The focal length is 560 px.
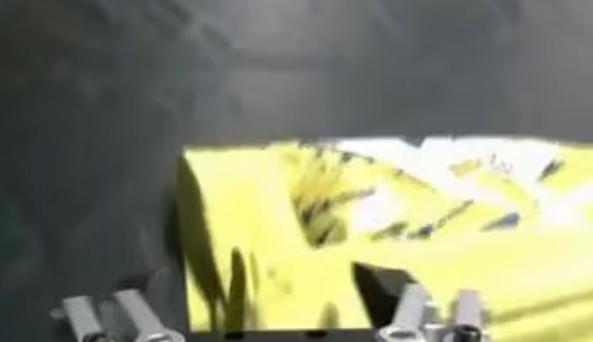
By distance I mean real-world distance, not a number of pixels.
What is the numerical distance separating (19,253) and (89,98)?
0.162m

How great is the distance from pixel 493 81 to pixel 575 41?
6.21 inches

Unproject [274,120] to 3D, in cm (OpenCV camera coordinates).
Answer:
(-1.8, -3.8, 42.2)

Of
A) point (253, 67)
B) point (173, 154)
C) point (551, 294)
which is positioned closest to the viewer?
point (551, 294)

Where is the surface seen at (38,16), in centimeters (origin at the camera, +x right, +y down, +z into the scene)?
(-25.0, -14.9, 51.5)

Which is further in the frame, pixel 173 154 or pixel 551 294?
pixel 173 154

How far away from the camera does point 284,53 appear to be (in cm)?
51.2

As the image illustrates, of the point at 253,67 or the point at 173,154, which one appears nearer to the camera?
the point at 173,154

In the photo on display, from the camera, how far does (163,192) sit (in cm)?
34.4

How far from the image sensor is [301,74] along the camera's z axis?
48.6 cm

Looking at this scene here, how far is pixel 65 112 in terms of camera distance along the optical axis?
39.9 centimetres

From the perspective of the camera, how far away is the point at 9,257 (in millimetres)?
288

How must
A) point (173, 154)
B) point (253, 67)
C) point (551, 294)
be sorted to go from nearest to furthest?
point (551, 294)
point (173, 154)
point (253, 67)

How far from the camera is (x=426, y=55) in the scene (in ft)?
1.780

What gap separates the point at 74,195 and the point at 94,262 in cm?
5.7

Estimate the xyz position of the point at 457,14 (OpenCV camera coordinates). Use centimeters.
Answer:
(17.6, -17.4, 63.5)

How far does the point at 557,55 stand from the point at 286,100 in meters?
0.299

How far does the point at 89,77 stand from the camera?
1.443 ft

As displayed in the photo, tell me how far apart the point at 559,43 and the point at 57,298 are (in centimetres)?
54.7

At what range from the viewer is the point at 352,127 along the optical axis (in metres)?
0.428

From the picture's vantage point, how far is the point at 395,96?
472 millimetres

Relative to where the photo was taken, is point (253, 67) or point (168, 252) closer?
point (168, 252)

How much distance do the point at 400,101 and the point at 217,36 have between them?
0.602ft
